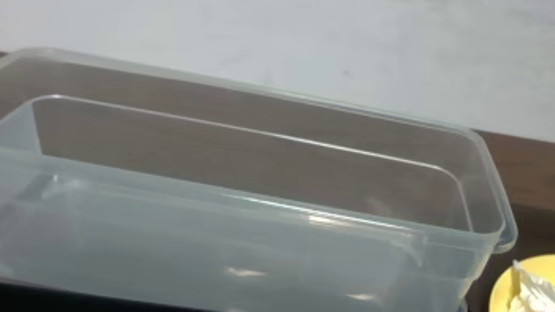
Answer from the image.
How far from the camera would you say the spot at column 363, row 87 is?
59.7 cm.
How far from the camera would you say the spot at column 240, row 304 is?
29.2 cm.
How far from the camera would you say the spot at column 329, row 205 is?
39.2 cm.
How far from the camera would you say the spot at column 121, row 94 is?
37.6 cm.
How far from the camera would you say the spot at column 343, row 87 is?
60.0 cm.
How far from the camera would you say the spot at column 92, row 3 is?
59.3 cm.
